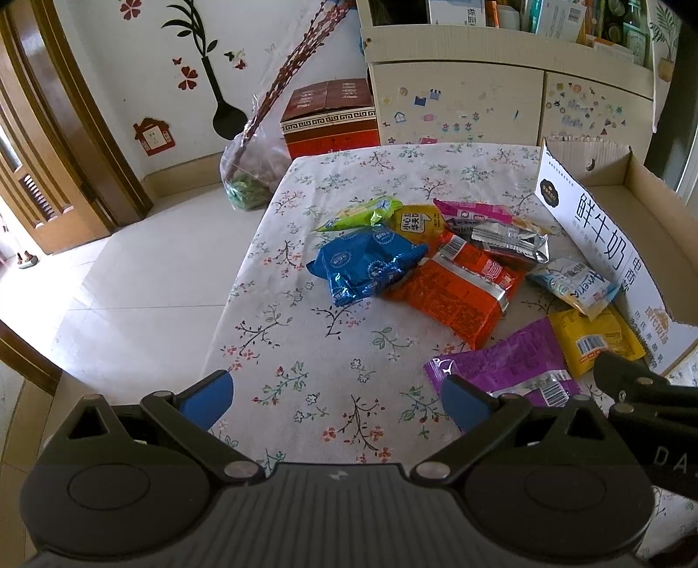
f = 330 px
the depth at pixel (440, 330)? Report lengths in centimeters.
Roughly 26 cm.
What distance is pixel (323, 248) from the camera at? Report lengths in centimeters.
Roughly 28 cm.
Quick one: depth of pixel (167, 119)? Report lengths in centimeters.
Roughly 87 cm.
